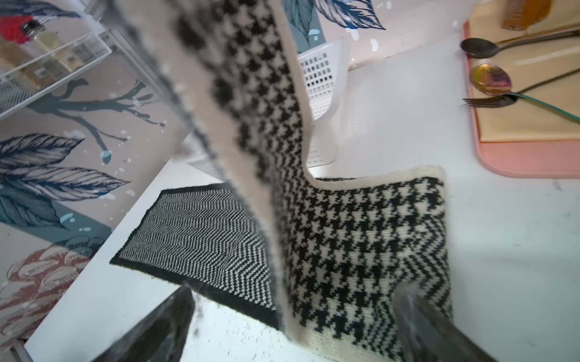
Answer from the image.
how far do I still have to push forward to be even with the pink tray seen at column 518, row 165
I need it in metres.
Roughly 0.141 metres.
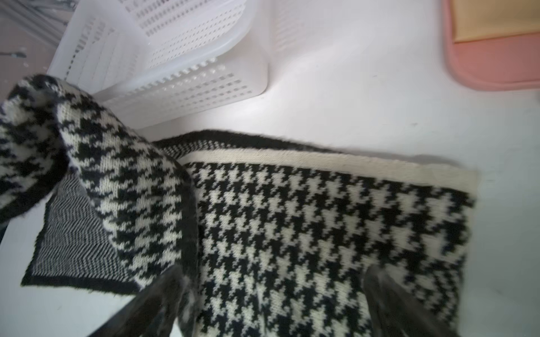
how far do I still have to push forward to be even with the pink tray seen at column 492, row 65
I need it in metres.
Roughly 0.119 metres.
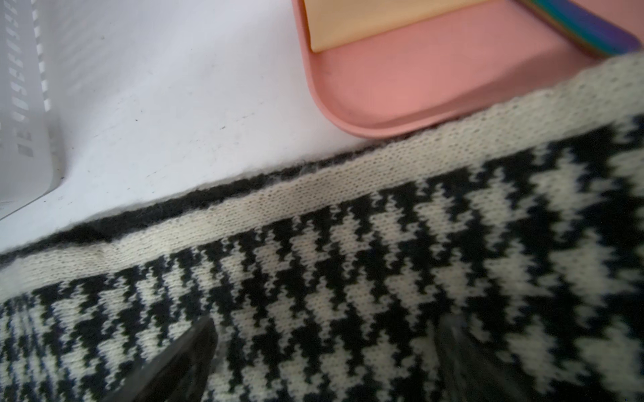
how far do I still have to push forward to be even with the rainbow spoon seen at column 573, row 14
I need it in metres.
Roughly 0.052 metres.
